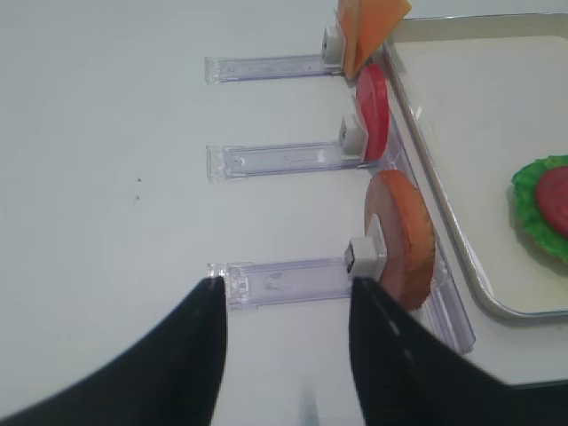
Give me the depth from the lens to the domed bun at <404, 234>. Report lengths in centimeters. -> 25.9 centimeters
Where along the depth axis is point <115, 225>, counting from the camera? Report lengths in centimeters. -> 36.9 centimeters
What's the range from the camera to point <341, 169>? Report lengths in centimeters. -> 40.7 centimeters
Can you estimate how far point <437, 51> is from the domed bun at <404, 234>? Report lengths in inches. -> 13.1 inches
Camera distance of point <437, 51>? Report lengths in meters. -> 0.510 meters
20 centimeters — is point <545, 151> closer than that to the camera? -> no
